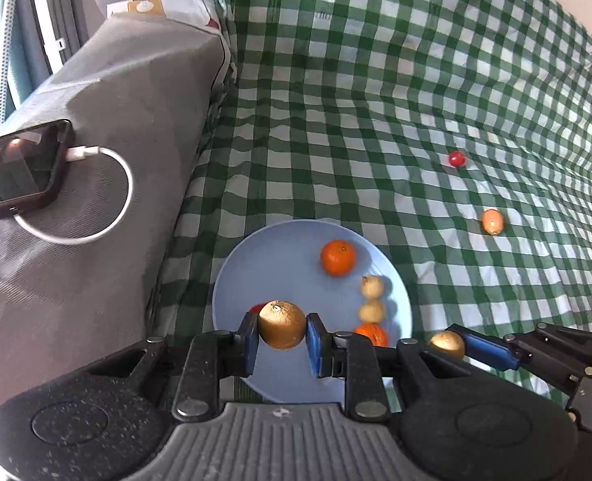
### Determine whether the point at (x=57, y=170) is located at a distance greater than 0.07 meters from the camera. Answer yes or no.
yes

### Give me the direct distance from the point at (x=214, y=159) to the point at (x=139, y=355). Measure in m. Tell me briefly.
The distance is about 0.344 meters.

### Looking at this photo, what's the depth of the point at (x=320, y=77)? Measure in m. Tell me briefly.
Depth: 0.518 meters.

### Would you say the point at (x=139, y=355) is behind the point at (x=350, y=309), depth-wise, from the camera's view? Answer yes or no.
no

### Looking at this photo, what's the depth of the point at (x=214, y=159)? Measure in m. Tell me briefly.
Maybe 0.386 meters.

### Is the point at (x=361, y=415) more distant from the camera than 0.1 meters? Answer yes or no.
no

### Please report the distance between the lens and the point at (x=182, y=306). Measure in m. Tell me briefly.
Somewhere near 0.268 meters.

